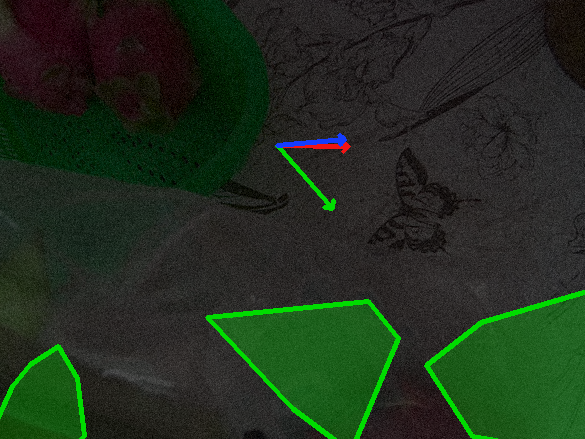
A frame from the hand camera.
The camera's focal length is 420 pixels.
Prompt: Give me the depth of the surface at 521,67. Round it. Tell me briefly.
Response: 35 centimeters, roughly.

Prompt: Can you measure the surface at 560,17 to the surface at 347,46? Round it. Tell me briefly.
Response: Roughly 15 centimeters in a straight line.

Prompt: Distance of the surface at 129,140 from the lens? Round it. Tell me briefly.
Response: Roughly 40 centimeters from the viewpoint.

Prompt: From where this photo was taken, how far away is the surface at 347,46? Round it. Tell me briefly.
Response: About 38 centimeters.

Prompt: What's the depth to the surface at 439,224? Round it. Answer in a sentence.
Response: It's roughly 34 centimeters from the lens.

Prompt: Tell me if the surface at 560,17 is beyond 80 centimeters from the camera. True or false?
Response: false

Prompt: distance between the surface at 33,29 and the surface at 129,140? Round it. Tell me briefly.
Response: Estimated: 12 centimeters.

